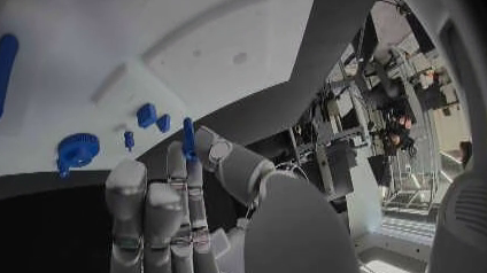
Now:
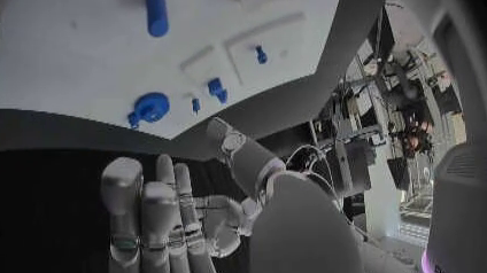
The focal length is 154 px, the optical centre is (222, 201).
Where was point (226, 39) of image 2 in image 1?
[142, 52]
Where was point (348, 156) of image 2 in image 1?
[329, 160]
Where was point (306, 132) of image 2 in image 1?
[284, 139]
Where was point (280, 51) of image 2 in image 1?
[234, 54]
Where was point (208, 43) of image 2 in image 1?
[117, 62]
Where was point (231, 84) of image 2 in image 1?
[171, 107]
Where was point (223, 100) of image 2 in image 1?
[165, 128]
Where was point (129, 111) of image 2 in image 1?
[57, 157]
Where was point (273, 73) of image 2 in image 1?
[231, 85]
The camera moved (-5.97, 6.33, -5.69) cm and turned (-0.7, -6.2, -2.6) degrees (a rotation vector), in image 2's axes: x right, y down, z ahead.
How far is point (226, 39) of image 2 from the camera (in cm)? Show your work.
Match in image 1: (142, 52)
Lens distortion: too large to triangulate
Depth: about 15.9 cm
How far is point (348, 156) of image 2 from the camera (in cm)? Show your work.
Match in image 1: (329, 160)
Lens distortion: too large to triangulate
Depth: about 105.4 cm
